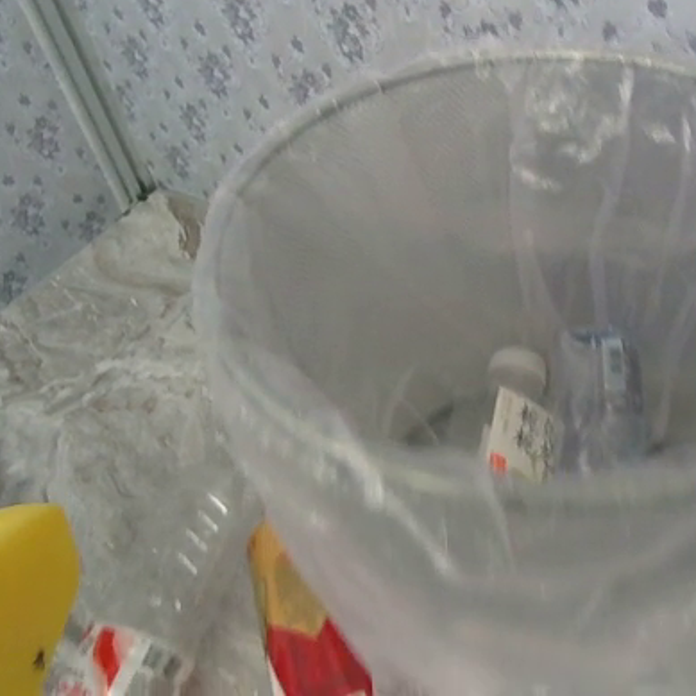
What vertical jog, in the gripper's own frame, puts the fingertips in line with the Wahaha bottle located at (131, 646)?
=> Down: 27.7 centimeters.
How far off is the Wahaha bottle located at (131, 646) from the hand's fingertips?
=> Roughly 36.6 centimeters.
